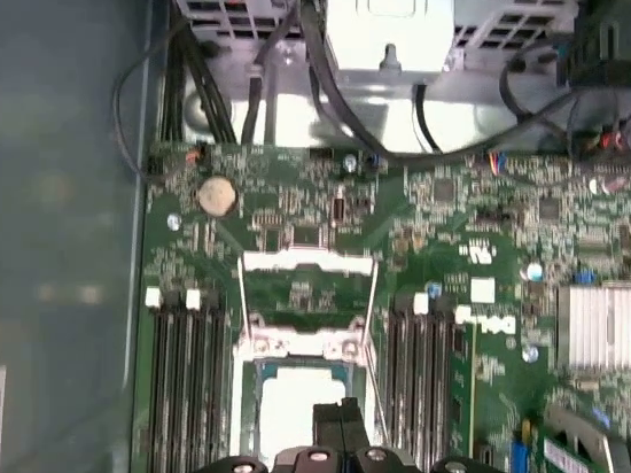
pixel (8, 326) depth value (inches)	5.5
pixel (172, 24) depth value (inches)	9.7
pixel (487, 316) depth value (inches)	9.7
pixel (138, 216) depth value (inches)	9.5
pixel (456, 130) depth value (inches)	10.4
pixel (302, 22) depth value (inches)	7.3
